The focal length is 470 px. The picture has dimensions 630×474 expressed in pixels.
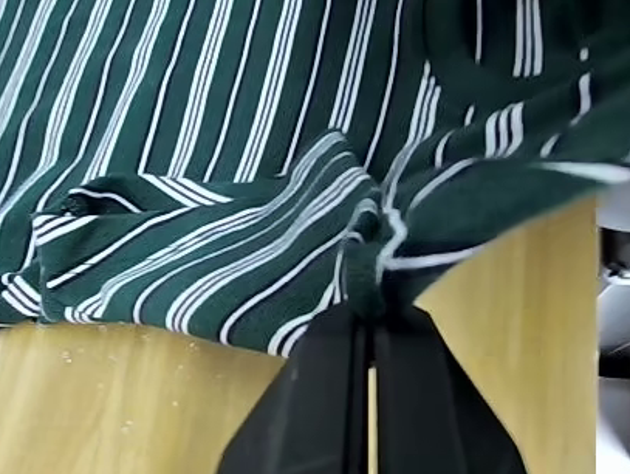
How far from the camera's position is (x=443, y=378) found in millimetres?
66

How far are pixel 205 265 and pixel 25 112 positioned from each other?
0.497ft

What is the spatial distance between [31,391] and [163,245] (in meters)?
0.086

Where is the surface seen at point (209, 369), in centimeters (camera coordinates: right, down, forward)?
(-4.2, 5.4, 19.2)

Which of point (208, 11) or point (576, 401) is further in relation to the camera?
point (208, 11)

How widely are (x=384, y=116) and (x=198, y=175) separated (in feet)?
0.286

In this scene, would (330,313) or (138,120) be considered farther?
(138,120)

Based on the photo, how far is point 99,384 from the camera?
0.666 ft

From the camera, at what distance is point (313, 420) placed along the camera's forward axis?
0.203ft

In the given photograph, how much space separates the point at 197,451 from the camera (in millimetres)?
184

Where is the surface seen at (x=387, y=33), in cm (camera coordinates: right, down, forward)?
(3.3, -9.2, 21.6)

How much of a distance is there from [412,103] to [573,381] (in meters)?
0.126

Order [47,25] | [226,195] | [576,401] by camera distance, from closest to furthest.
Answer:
[576,401], [226,195], [47,25]

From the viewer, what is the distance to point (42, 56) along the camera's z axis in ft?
0.916

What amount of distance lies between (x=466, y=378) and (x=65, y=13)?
0.311m

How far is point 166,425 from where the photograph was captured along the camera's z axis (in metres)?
0.190

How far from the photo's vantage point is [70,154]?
245mm

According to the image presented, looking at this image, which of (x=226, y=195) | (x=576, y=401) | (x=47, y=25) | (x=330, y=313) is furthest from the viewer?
(x=47, y=25)

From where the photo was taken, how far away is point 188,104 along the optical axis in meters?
0.235

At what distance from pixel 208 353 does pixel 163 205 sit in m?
0.070

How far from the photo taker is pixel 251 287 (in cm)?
18.1

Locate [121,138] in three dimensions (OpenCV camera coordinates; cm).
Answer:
(-9.2, -4.7, 23.7)

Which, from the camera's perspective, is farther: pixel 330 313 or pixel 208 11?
pixel 208 11
